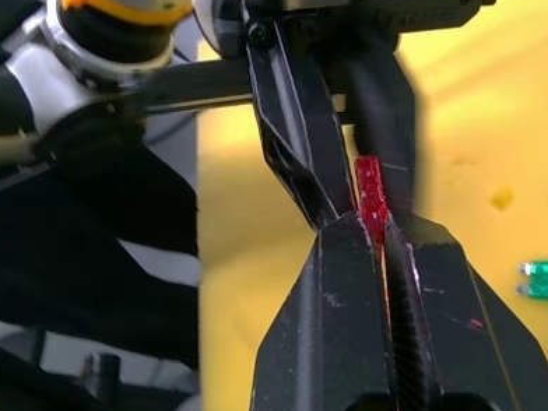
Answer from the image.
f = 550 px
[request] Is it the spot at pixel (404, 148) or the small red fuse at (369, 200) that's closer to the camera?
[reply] The small red fuse at (369, 200).
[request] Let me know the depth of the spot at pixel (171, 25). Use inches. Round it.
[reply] 11 inches.
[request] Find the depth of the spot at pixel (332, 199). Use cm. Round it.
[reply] 11 centimetres.
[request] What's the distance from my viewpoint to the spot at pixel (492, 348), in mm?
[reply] 62 millimetres.
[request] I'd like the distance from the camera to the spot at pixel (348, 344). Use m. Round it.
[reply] 0.06 metres.
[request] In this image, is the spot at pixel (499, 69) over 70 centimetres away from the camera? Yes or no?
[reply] No.
